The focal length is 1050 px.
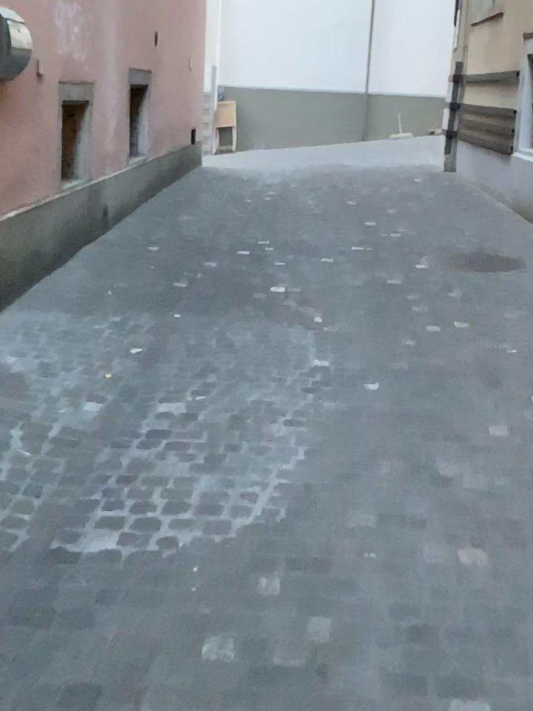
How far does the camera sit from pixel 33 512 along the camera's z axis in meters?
3.19

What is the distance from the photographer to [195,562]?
295 cm

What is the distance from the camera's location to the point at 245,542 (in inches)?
120

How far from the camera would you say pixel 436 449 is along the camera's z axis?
375 centimetres

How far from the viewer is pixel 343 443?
149 inches

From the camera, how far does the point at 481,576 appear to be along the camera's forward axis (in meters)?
2.89

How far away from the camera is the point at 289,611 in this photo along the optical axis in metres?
2.71
